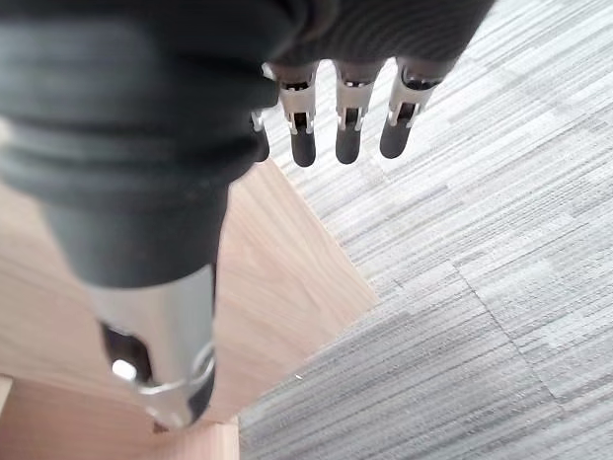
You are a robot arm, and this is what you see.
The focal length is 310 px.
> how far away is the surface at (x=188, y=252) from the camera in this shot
~0.069 metres
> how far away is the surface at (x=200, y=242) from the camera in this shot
~0.070 metres
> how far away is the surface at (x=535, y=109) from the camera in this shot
~0.817 metres
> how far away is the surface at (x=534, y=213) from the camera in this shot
~0.696 metres
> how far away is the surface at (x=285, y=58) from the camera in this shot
~0.085 metres
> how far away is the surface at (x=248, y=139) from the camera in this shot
~0.067 metres
